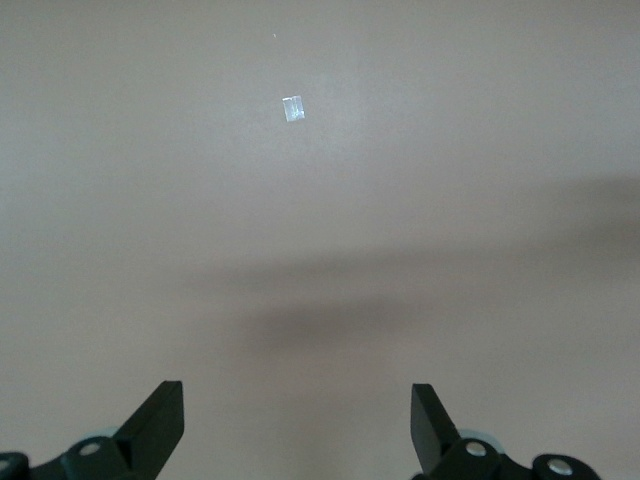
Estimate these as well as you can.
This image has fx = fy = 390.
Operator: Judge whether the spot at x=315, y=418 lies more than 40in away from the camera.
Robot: no
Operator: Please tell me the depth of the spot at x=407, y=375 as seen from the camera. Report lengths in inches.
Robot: around 22.5in
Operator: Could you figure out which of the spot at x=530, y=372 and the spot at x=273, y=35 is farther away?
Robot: the spot at x=530, y=372
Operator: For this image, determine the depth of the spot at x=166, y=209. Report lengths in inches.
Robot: around 20.7in
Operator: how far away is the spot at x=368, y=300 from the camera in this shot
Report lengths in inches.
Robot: around 21.7in
